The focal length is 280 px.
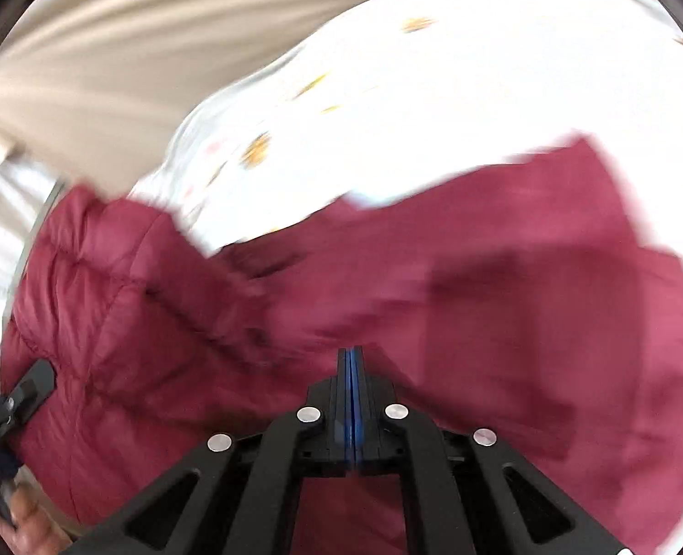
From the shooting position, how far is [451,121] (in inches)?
8.04

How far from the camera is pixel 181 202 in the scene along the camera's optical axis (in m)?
0.557

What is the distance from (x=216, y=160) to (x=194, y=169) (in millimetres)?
98

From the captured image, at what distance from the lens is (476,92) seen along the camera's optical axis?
191 mm

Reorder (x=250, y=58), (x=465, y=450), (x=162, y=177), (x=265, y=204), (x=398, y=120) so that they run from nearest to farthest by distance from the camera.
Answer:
1. (x=465, y=450)
2. (x=398, y=120)
3. (x=265, y=204)
4. (x=250, y=58)
5. (x=162, y=177)

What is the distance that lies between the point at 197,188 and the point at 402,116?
45.1 centimetres

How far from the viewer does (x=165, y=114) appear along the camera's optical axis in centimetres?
51.3

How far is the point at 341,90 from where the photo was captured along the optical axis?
302mm

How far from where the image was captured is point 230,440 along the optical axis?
0.210 feet

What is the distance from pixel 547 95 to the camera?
0.473 ft

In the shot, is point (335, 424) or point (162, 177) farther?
point (162, 177)

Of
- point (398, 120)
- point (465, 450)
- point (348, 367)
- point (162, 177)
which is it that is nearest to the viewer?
point (465, 450)

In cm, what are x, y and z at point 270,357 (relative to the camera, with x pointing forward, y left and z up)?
(16.3, 4.3, -4.9)

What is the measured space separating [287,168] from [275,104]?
0.173 metres

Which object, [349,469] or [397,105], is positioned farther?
[397,105]

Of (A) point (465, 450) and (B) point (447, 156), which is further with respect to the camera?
(B) point (447, 156)

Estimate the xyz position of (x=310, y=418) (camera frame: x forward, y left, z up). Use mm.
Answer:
(74, 9, -41)

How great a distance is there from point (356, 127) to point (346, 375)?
26.1cm

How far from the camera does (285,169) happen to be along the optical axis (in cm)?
32.6

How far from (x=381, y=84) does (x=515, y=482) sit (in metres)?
0.347

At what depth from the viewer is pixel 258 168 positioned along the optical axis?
0.372 meters

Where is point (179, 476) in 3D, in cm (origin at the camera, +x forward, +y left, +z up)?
(4.8, 4.1, -4.9)

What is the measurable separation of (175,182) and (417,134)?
2.076 ft
